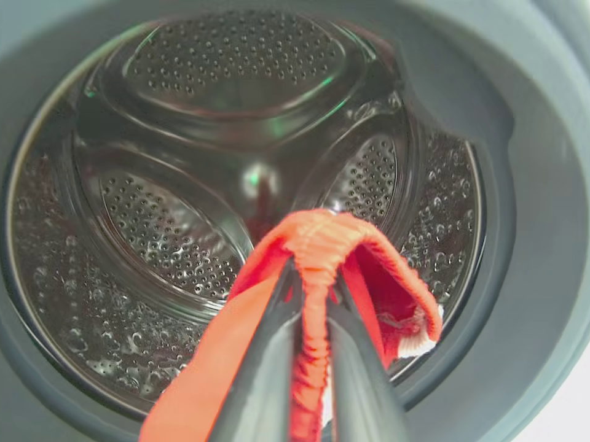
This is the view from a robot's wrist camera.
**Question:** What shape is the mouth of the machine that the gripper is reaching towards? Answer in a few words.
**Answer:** Round, like a circle

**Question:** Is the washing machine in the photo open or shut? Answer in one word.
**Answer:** Open

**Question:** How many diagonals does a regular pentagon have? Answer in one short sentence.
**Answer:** A regular pentagon has five diagonals.

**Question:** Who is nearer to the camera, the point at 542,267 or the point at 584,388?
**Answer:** The point at 542,267

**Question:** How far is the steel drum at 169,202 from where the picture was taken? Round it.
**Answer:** 0.42 m

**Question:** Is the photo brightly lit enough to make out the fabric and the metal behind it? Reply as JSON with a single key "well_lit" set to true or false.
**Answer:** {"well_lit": true}

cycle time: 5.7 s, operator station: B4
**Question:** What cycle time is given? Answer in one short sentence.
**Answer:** The cycle time is 5.7 s.

